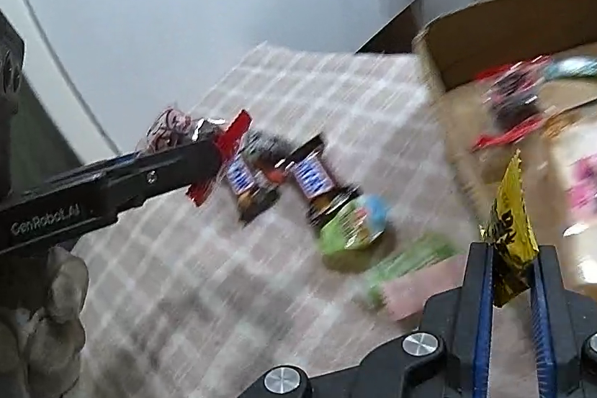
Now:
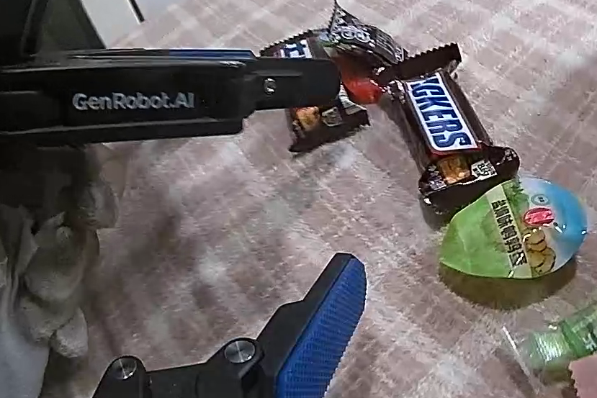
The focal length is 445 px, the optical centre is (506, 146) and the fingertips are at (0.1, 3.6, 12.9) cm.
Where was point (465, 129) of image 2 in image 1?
[326, 180]
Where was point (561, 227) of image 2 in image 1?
[371, 215]
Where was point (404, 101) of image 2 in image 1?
[293, 175]
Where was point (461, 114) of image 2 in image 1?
[324, 172]
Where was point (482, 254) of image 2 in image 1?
[333, 241]
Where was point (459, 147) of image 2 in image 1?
[322, 191]
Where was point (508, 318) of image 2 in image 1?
[360, 276]
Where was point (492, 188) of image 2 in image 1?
[342, 208]
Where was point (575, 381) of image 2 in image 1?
[388, 296]
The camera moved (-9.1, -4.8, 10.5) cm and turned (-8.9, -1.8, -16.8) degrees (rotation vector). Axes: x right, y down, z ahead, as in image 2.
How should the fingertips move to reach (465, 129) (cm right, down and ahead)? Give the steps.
In image 1: (326, 180)
Lens distortion: too large to triangulate
Depth: about 17.4 cm
Right of the camera = (x - centre x) * depth / focal length = (465 - 506) * 17.4 / 445 = -1.6 cm
Down from the camera = (y - centre y) * depth / focal length = (129 - 146) * 17.4 / 445 = -0.7 cm
From the fingertips = (right, down, depth) - fingertips = (-1.6, -0.7, 17.4) - (0.1, 3.6, 12.9) = (-1.7, -4.3, 4.5) cm
Between the fingers? no
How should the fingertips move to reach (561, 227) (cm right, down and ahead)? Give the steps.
In image 1: (371, 215)
Lens distortion: small
Without the rotation = (371, 215) rotated by (8.9, 1.8, 16.8) degrees = (383, 107)
Disparity in x = 383 - 561 = -178 px
Pixels from centre = 383 - 506 = -123 px
Depth = (focal length * move right - pixels from centre * move ahead) / disparity = (445 * (-9.1) - (-123) * 10.5) / (-178) = (-4049.5 - (-1291.5)) / (-178) = -2758 / (-178) = 15.5 cm
Right of the camera = (x - centre x) * depth / focal length = (561 - 506) * 15.5 / 445 = 1.9 cm
Down from the camera = (y - centre y) * depth / focal length = (227 - 146) * 15.5 / 445 = 2.8 cm
From the fingertips = (right, down, depth) - fingertips = (1.9, 2.8, 15.5) - (0.1, 3.6, 12.9) = (1.8, -0.8, 2.6) cm
Between the fingers? no
